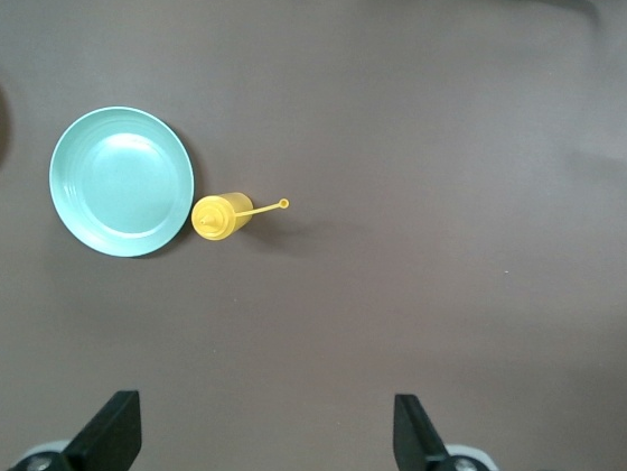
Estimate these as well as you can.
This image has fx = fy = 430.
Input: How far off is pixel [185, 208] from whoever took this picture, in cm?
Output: roughly 57.7 cm
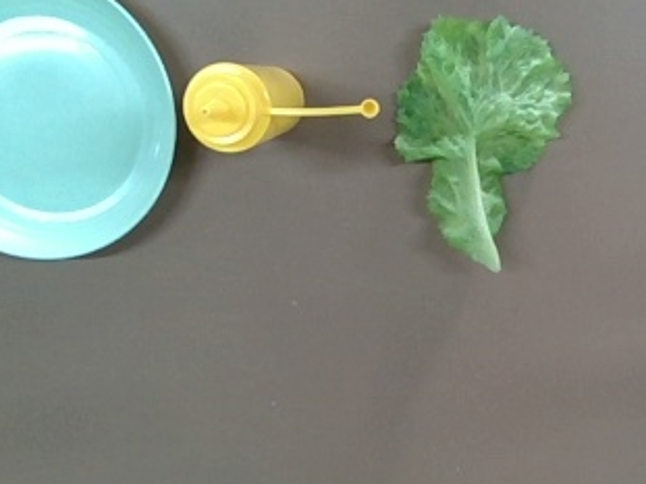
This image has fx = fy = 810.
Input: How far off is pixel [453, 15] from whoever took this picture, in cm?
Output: roughly 55.3 cm
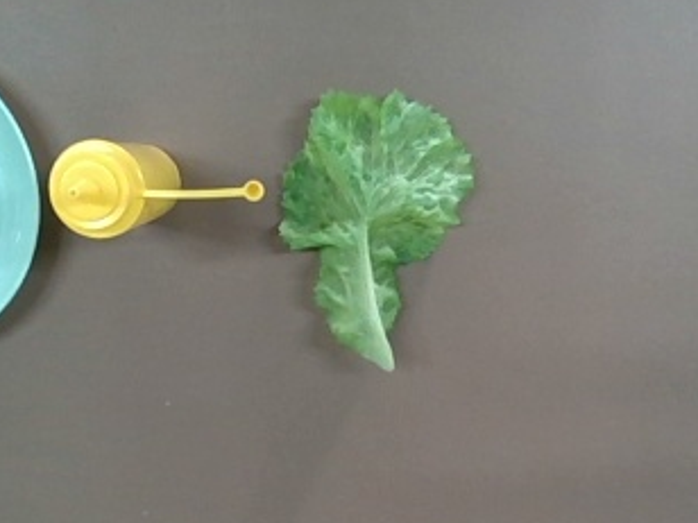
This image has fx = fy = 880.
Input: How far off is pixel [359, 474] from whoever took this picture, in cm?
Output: roughly 60.0 cm
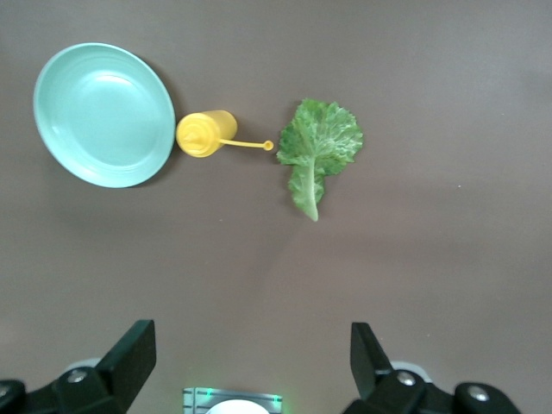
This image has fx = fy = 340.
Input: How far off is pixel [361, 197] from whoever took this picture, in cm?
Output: roughly 52.6 cm
